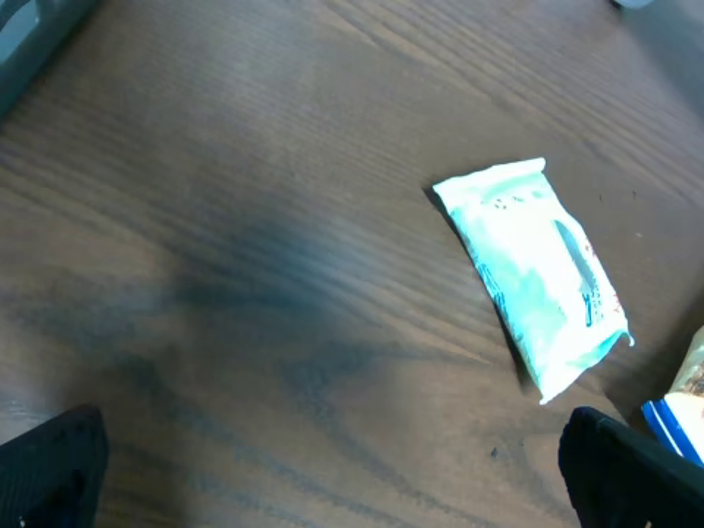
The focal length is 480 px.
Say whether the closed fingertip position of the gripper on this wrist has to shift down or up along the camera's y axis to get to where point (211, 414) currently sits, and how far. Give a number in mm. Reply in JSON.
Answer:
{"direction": "down", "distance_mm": 24}

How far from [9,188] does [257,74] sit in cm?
12.8

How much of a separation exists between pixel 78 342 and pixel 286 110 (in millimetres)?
148

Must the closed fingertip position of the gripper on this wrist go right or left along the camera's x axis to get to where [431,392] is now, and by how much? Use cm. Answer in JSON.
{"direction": "right", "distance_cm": 4.3}

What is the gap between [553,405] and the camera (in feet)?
0.842

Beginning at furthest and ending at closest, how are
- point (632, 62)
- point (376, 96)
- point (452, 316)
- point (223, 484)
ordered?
1. point (632, 62)
2. point (376, 96)
3. point (452, 316)
4. point (223, 484)

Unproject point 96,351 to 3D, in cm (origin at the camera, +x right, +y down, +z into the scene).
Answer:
(-9.5, 3.2, 17.1)

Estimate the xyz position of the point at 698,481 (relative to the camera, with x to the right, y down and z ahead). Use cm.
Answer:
(4.8, 3.0, 6.7)

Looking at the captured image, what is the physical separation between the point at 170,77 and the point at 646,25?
45.0cm

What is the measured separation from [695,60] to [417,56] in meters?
0.342

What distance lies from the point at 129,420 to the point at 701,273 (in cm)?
38.7

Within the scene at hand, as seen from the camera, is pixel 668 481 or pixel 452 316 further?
pixel 452 316

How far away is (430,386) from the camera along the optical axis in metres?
0.228

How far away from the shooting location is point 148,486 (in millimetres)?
165

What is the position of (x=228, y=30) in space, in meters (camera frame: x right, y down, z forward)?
(-0.066, -0.123, 0.247)

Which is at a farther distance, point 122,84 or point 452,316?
point 452,316

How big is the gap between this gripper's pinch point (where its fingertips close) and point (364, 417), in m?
0.119

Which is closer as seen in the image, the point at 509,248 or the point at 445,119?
the point at 509,248

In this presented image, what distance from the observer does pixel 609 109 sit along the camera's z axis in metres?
0.379

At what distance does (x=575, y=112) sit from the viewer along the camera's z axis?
1.176 ft

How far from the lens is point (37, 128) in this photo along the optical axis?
0.615 feet

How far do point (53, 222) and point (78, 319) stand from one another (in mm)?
40

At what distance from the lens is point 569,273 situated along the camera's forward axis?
0.249 meters

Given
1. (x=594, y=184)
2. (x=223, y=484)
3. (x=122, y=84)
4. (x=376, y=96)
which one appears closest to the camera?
(x=223, y=484)

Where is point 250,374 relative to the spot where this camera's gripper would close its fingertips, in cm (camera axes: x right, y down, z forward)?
(-3.6, 1.1, 9.8)

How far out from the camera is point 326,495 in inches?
7.51

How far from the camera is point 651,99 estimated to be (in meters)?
0.412
